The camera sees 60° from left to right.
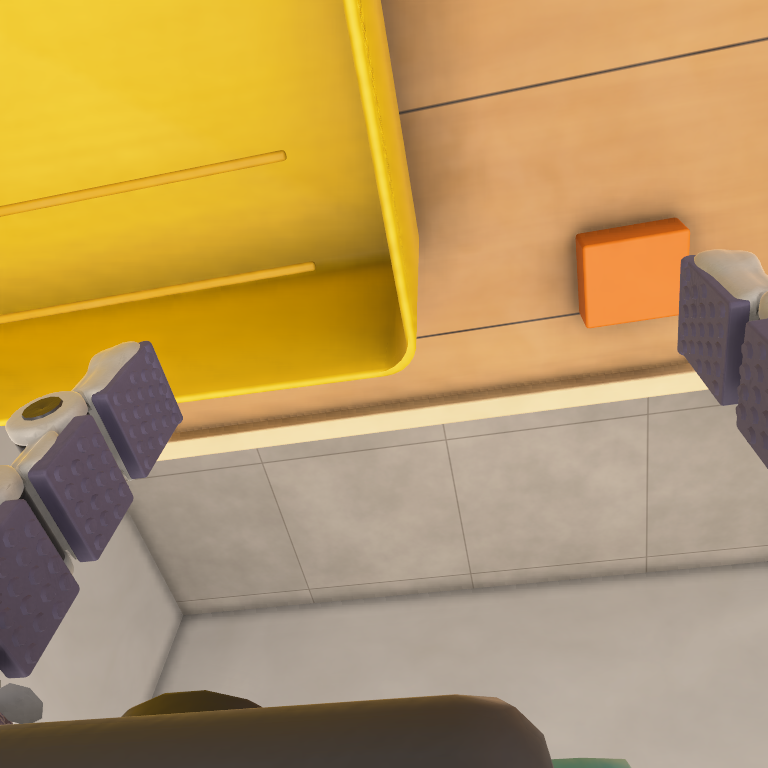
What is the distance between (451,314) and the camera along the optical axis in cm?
39.8

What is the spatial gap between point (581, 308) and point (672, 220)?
6.6 cm

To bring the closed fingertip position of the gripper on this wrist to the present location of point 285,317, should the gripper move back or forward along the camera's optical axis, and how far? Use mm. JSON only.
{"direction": "forward", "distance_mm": 183}

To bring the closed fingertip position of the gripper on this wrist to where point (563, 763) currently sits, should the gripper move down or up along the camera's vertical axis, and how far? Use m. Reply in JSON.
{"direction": "down", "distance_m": 0.036}

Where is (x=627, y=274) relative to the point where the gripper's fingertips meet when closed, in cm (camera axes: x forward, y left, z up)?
(20.6, -12.6, 5.0)

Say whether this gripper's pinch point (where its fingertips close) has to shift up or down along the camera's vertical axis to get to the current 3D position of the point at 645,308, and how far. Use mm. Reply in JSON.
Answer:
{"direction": "up", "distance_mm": 33}

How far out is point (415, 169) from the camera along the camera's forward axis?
35.4 centimetres

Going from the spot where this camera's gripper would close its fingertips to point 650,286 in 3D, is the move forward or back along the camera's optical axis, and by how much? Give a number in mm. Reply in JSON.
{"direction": "forward", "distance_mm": 209}

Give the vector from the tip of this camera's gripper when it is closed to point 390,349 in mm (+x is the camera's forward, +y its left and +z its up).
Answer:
(133, 3, 6)

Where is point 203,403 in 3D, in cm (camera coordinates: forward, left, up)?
(44.2, 12.1, -1.3)

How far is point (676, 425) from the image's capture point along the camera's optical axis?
1312 millimetres

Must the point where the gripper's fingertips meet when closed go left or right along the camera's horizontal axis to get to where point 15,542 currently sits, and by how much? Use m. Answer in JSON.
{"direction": "left", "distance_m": 0.063}

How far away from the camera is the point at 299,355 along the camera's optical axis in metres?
0.294

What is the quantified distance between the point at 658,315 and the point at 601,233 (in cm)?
5.6

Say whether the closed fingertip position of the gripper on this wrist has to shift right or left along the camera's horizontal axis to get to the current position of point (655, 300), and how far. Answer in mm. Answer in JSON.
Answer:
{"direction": "right", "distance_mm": 144}

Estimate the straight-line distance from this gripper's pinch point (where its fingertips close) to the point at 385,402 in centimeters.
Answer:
28.5

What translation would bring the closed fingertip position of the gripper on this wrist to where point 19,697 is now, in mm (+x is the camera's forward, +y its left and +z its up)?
(-120, 22, -23)

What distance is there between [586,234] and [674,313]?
0.066m

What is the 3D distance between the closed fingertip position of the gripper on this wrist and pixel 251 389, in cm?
14.3

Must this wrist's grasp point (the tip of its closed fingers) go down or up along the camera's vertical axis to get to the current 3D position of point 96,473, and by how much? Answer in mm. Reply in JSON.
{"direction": "down", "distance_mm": 26}
